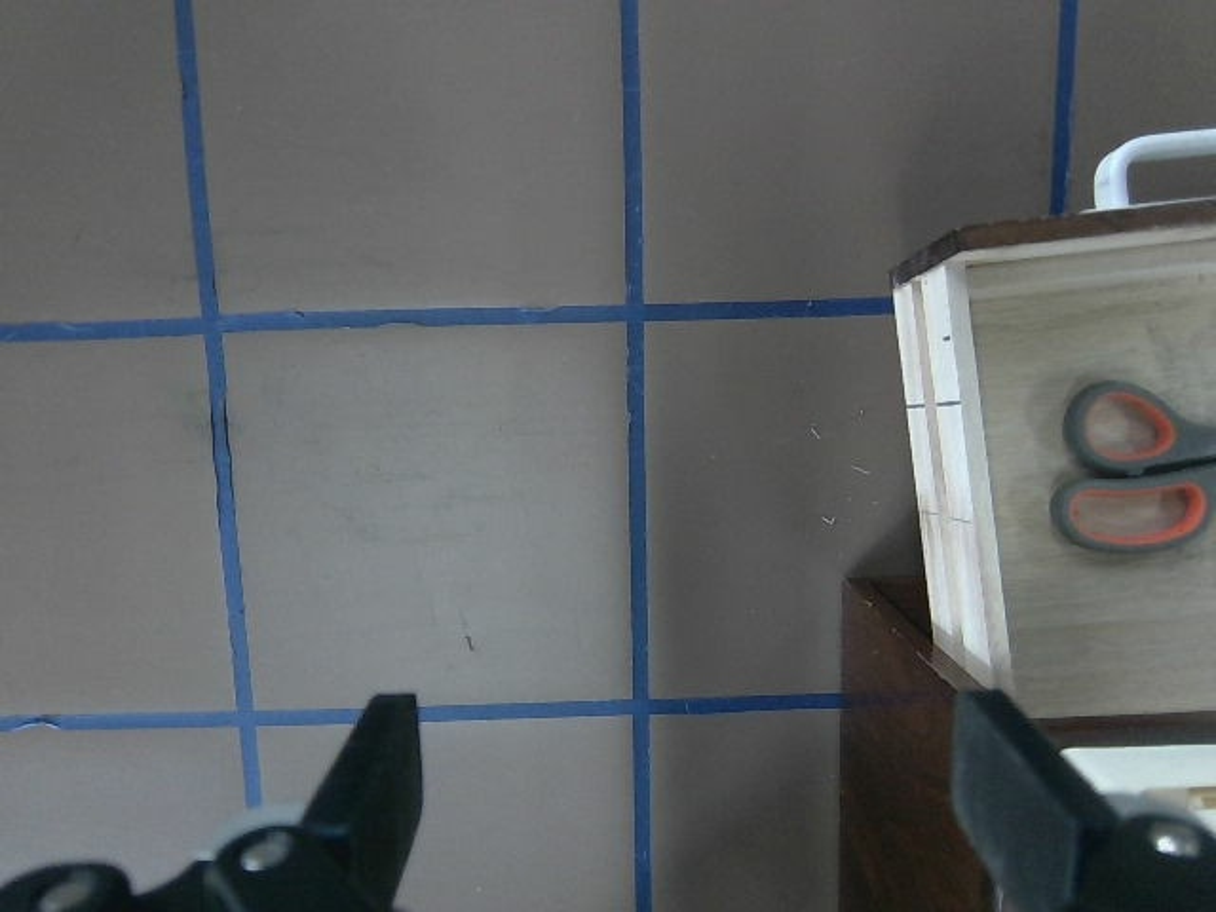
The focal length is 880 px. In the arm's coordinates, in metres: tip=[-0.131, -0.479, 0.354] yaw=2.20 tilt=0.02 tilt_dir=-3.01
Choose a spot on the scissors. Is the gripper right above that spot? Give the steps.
Scissors: at (1150, 504)
Going straight down, the gripper lands at: (628, 503)
Gap right in the picture ≈ 0.232 m
Gap up in the picture ≈ 0.015 m
Picture right, in the arm's axes = (cos(yaw), sin(yaw)) = (cos(2.20), sin(2.20)) = (-0.589, 0.808)
Picture up, in the arm's axes = (-sin(yaw), cos(yaw)) = (-0.808, -0.589)
Move = gap right × picture right + gap up × picture up = 0.232 × (-0.589, 0.808) + 0.015 × (-0.808, -0.589) = (-0.149, 0.179) m
Goal = tip + move = (-0.131, -0.479) + (-0.149, 0.179) = (-0.280, -0.300) m
Length of the move = √((-0.149)² + 0.179²) = 0.233 m
Lined up (within 0.02 m)? 0.233 ≥ 0.02, so no
